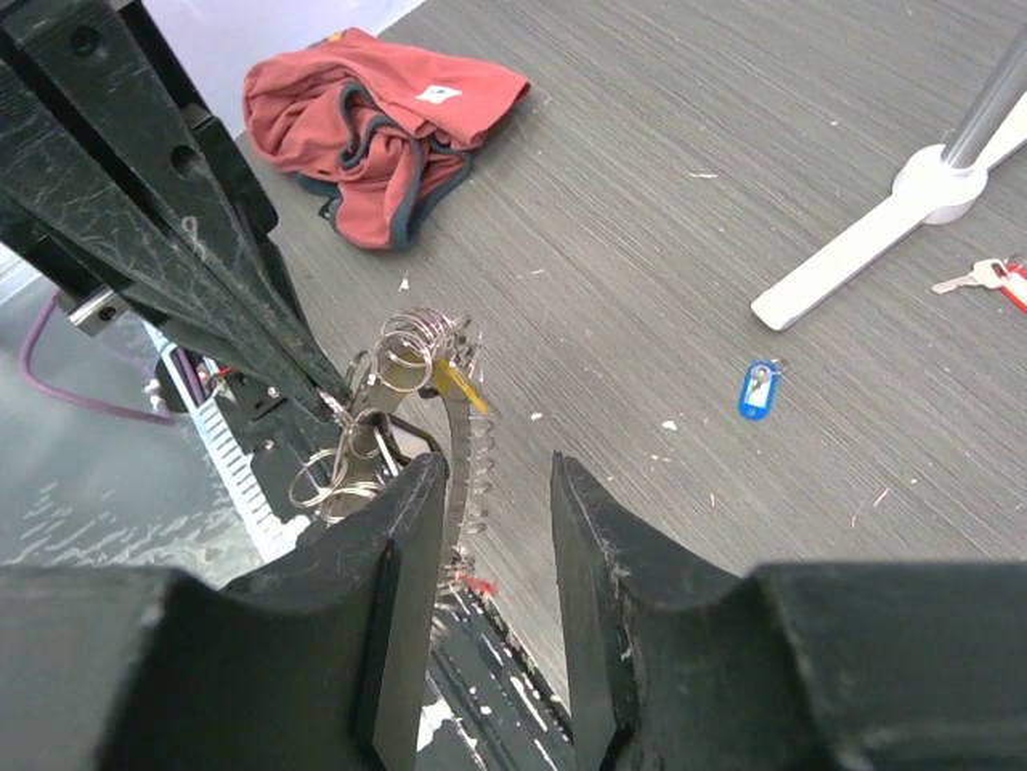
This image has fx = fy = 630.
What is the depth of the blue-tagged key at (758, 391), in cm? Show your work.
Physical span ≈ 5.1 cm
Opposite edges: (750, 420), (768, 360)
Apparent span = √((768 - 750)² + (420 - 360)²) = 63 px
Depth = focal length · physical span / apparent span = 630 · 5.1 / 63 = 51.0 cm
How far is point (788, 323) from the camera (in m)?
0.488
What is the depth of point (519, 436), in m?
0.516
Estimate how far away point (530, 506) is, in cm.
49.2
